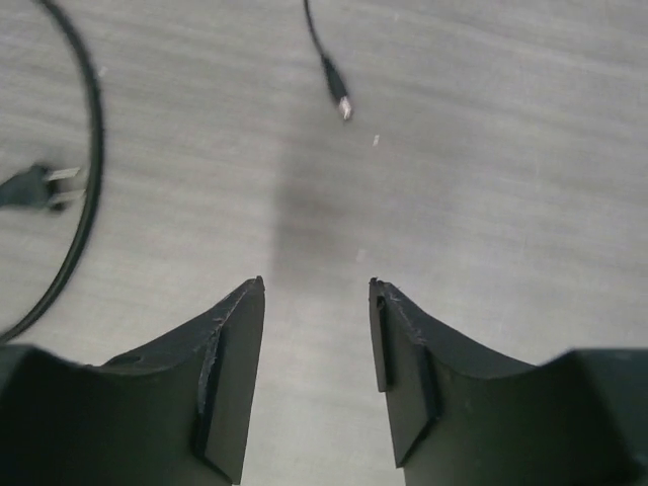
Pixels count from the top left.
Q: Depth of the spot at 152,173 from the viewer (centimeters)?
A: 21.8 cm
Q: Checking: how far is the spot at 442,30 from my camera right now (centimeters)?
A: 20.6 cm
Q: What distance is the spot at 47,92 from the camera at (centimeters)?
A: 21.2 cm
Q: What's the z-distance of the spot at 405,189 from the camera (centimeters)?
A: 21.7 cm
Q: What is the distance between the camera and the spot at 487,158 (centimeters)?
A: 21.4 cm
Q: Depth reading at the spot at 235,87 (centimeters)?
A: 21.1 cm
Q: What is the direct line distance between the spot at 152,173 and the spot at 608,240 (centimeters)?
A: 25.7 cm
